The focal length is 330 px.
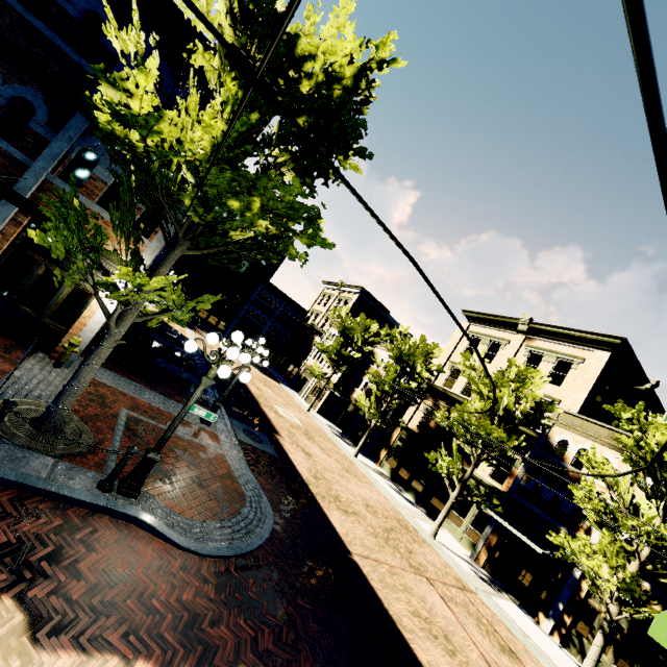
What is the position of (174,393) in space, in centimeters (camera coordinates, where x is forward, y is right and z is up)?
(1305, -622, -234)

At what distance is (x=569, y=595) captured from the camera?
1468cm

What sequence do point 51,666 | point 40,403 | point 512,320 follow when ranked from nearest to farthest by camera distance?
point 51,666, point 40,403, point 512,320

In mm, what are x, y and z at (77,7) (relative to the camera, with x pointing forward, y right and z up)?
(8148, -6251, 7957)

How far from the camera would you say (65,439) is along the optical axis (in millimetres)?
5664

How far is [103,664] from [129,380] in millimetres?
8968

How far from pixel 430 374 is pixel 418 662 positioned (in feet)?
62.2

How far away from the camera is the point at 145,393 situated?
11211 millimetres

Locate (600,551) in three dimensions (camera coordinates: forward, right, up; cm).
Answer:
(1238, 992, -810)

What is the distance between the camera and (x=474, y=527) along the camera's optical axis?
64.1ft

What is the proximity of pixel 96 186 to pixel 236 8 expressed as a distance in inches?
231

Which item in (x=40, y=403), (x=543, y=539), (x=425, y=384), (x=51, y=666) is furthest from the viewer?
(x=425, y=384)

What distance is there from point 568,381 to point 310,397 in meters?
23.3

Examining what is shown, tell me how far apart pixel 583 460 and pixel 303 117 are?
1568cm

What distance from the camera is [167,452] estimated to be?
8602mm

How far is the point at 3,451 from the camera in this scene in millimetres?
5441

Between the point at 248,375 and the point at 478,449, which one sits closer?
the point at 248,375

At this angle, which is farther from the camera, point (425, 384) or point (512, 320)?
point (425, 384)

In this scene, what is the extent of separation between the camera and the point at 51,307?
9219 millimetres

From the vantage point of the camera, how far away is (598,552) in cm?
1247

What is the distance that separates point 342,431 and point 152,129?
98.0 feet

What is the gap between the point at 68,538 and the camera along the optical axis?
492 centimetres

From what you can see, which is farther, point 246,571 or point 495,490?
point 495,490
